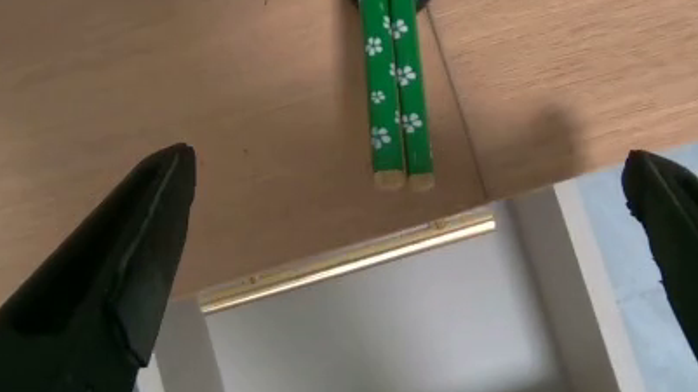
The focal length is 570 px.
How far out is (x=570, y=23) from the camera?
0.552ft

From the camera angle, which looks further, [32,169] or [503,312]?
[503,312]

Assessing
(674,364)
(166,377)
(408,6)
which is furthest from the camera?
(674,364)

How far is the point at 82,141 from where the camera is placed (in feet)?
0.547

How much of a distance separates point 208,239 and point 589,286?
0.354 m

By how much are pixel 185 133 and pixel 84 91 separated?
1.28 inches

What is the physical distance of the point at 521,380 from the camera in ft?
1.795

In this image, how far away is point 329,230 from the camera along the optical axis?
161 millimetres

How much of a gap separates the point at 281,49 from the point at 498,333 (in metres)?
0.454

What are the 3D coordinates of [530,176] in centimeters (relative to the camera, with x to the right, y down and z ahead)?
(5.2, -0.5, 16.2)

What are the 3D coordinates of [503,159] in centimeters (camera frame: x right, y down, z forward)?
(4.5, -1.1, 16.3)

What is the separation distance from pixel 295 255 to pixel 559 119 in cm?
8.6

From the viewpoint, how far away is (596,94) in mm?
165

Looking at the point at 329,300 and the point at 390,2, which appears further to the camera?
the point at 329,300

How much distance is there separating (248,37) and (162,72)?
2.7cm

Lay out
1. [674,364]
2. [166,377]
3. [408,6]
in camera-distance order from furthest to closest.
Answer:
[674,364], [166,377], [408,6]

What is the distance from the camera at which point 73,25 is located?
0.171m

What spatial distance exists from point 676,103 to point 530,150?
4.6 centimetres

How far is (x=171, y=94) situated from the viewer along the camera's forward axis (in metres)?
0.168

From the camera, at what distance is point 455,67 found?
16.7cm

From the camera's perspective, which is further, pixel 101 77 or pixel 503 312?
pixel 503 312

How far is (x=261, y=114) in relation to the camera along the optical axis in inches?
6.56

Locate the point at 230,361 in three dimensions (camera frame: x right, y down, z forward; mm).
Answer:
(-110, 155, 548)
